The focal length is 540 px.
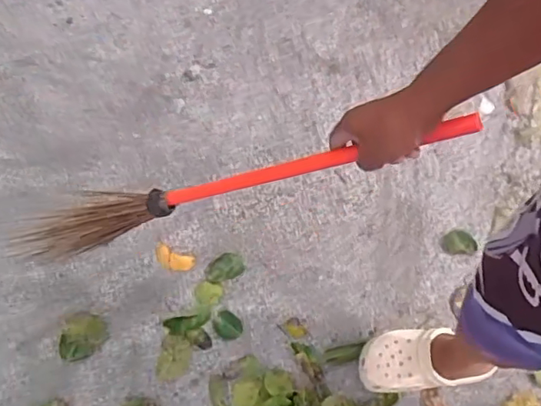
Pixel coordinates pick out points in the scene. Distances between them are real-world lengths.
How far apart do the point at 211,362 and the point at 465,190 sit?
74.5 centimetres

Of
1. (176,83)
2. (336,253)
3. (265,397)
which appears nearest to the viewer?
(265,397)

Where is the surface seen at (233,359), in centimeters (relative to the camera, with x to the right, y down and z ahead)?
(-8.4, 36.0, 124.8)

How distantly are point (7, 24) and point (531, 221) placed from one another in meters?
1.562

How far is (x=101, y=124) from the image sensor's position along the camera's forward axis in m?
1.481

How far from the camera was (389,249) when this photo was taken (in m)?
1.314

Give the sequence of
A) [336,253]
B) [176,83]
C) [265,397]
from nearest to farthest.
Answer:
[265,397], [336,253], [176,83]

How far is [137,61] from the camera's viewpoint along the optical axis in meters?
1.541

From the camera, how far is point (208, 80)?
1512 millimetres

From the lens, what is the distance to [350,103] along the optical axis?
4.789 ft

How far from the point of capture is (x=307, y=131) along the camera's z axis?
1.438 meters

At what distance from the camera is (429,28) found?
1.545 m

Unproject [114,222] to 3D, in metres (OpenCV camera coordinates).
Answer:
(-0.251, 0.032, 0.875)

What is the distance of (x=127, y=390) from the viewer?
1.239m

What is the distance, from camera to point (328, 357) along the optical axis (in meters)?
1.229

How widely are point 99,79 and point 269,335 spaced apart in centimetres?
85.2

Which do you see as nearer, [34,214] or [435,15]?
[34,214]

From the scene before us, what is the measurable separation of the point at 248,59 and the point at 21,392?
1024 millimetres

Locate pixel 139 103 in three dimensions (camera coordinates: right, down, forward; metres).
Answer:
(-0.362, -0.275, 1.504)

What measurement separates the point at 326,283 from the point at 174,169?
494 millimetres

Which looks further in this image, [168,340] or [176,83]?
[176,83]

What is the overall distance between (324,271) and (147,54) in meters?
0.794
